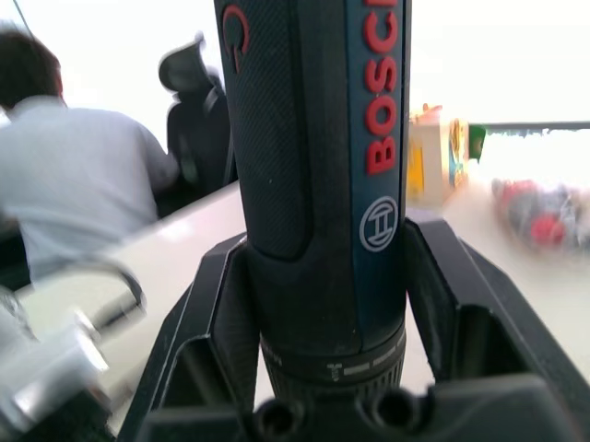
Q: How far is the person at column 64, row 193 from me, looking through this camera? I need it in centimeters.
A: 84.9
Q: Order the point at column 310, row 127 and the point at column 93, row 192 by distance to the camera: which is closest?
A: point at column 310, row 127
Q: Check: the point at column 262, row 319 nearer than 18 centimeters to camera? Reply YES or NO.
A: YES
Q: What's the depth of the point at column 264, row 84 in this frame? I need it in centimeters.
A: 6.1
